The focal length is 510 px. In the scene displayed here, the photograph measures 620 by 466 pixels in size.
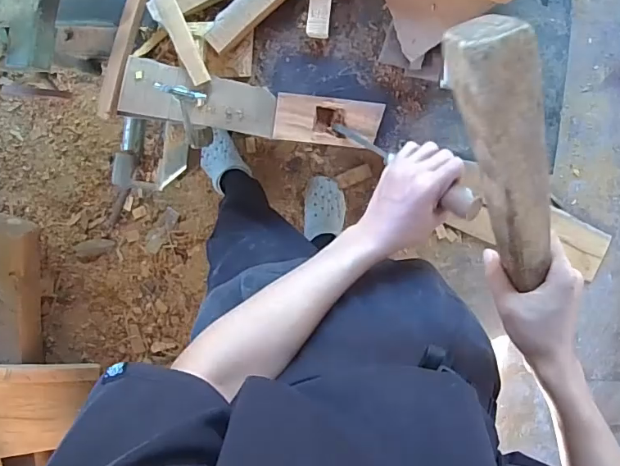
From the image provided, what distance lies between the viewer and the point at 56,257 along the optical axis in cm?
147.1

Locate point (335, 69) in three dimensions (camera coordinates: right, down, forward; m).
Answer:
(0.034, -0.237, 0.707)

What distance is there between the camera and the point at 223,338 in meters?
0.448

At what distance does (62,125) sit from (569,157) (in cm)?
159.8

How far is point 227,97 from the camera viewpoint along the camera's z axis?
69.2cm

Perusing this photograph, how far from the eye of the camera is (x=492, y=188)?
0.372 meters

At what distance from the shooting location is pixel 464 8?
623mm

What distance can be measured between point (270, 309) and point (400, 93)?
398 millimetres

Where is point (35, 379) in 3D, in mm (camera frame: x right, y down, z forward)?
(-869, 462, 1369)

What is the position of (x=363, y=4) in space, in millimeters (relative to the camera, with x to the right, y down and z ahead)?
(72, -337, 687)

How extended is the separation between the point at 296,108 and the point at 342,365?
374mm

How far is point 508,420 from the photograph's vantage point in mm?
1624

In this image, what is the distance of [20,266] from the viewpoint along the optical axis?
136.9cm

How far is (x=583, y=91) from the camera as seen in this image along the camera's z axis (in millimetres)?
1384

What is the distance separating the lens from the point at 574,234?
143.6 cm
